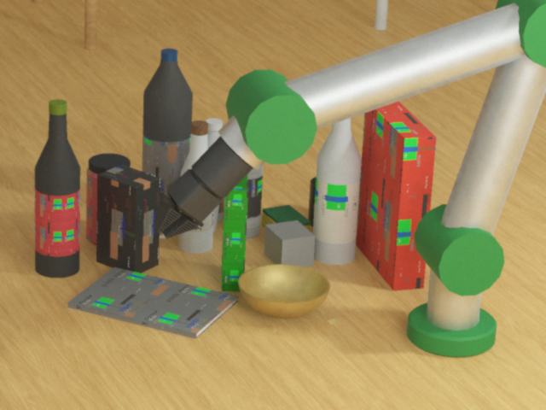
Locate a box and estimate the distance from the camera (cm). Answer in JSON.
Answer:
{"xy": [235, 236], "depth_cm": 323.1}

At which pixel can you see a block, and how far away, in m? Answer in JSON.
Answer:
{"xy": [289, 243], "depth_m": 3.344}

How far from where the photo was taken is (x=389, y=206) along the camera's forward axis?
129.50 inches

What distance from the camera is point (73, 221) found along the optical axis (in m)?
3.263

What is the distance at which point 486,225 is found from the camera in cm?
303.4

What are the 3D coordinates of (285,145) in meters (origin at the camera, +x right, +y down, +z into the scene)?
(0.018, -0.087, 2.858)

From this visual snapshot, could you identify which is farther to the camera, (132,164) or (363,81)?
(132,164)

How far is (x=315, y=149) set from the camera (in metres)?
3.905

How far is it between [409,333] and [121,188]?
1.799 feet

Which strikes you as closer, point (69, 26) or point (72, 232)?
point (72, 232)

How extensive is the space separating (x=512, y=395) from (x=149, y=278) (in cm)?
67.4

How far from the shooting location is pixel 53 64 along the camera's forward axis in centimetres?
432.2

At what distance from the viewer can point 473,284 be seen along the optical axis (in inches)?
119.92

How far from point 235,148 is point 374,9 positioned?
2019 mm

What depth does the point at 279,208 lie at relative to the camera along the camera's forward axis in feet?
11.563

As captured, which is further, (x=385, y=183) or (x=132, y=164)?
(x=132, y=164)

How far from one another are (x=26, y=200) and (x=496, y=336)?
95.5 cm

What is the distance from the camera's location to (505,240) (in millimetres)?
3524

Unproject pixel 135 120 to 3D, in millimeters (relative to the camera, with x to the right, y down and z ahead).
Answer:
(-284, -173, 4012)
